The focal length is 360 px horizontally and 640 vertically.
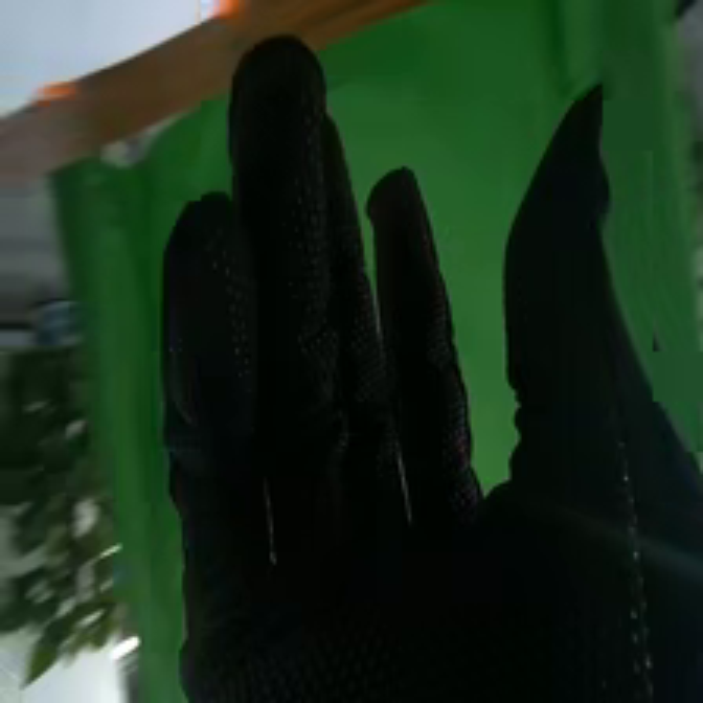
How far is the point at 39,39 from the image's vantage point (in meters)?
0.241

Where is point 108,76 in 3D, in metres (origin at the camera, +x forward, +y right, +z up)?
(0.281, -0.197, 0.123)

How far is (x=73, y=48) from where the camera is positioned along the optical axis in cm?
25.3

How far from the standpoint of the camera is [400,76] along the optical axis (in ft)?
1.153

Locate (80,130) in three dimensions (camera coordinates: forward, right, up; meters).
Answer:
(0.310, -0.243, 0.109)

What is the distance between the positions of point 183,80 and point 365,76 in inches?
6.63

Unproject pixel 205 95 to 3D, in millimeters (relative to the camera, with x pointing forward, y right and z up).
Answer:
(335, -142, 136)

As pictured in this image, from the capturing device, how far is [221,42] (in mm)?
297

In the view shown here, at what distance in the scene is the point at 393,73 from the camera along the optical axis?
1.153 feet

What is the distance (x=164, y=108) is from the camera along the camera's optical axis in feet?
1.071

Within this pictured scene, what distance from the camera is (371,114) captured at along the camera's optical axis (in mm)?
354

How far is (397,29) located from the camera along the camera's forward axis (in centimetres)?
34.8

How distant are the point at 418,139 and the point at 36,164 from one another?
1.169 feet

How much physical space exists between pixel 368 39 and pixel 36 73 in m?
0.270

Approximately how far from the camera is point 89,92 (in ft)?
0.937
